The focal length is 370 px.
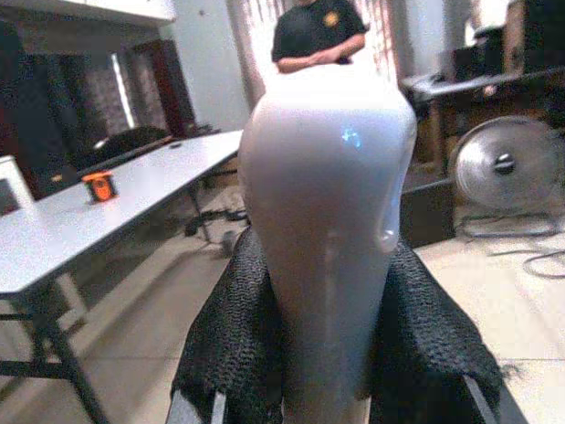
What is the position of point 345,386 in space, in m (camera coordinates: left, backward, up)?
(-0.012, -0.069, -0.032)

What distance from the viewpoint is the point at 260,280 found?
66mm

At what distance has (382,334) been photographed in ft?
0.219

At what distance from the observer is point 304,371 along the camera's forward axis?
68 mm

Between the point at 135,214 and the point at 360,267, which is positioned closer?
the point at 360,267

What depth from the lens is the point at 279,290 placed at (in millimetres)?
61

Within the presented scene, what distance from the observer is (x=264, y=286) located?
0.213 ft

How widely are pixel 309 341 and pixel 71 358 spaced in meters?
0.850

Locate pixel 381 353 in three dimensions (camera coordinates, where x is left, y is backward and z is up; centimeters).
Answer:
(-1.8, -6.7, -2.6)

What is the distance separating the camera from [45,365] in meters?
0.768

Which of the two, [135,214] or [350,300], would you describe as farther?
[135,214]

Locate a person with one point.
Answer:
(318, 33)

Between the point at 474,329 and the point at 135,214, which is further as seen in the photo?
the point at 135,214

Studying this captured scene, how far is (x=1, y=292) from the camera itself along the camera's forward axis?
640 millimetres

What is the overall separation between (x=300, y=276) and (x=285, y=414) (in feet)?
0.128

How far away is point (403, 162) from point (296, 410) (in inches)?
2.09

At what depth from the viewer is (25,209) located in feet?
4.021
